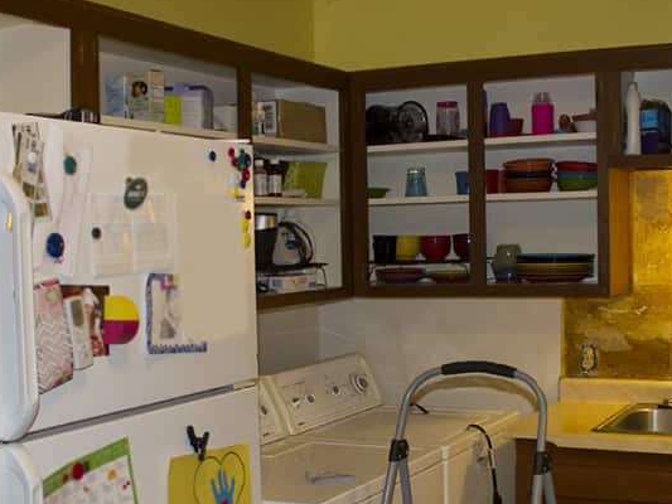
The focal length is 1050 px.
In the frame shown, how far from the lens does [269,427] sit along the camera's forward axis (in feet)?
10.8

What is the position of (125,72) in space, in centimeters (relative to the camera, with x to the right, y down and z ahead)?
(-60, -51, 309)

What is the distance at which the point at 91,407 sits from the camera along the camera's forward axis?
1892 mm

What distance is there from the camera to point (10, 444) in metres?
1.73

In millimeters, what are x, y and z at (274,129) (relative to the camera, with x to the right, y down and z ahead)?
(-199, -398, 3453)

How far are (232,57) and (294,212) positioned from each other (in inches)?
32.5

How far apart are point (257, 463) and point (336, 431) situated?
1132 mm

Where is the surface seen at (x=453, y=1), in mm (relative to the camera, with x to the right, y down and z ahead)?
(450, -954, 4045)

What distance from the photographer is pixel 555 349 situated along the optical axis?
3863 millimetres

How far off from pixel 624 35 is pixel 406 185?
0.97 meters

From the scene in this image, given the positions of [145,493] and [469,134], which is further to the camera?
[469,134]

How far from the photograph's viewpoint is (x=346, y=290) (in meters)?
3.87

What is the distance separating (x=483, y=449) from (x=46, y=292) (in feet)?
6.48

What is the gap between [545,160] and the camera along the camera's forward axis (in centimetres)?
367

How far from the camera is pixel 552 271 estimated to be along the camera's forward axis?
11.8ft

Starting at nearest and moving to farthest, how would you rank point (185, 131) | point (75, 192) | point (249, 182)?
point (75, 192) < point (249, 182) < point (185, 131)

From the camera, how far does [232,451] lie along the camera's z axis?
2260 mm

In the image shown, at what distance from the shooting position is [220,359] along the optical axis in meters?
2.23

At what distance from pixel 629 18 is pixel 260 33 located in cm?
134

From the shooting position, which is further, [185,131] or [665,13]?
[665,13]

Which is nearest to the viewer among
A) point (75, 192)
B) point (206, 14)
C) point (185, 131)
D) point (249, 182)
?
point (75, 192)

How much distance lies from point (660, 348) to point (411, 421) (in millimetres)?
972
